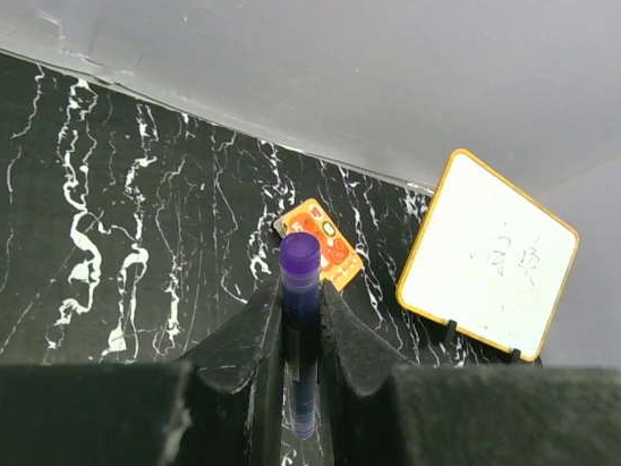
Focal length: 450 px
Operator: how much deeper in the frame is point x=491, y=294 than point x=274, y=342
I need it in inches.
Robot: Approximately 20.0 in
Operator: Point x=602, y=128 closer than point x=305, y=456? (Y/N)
Robot: N
Operator: What distance separates point x=186, y=340 from the camera? I need it in inches.
Robot: Approximately 15.0 in
Operator: How much distance lies between point x=491, y=294 and point x=602, y=128, point to point? I need it in inches.
Robot: Approximately 12.7 in
Operator: What's the distance from my viewpoint to point x=504, y=75? I need it in inches.
Robot: Approximately 21.3 in
Operator: Estimate the distance between the camera and point x=369, y=83. I need it in inches.
Robot: Approximately 20.6 in
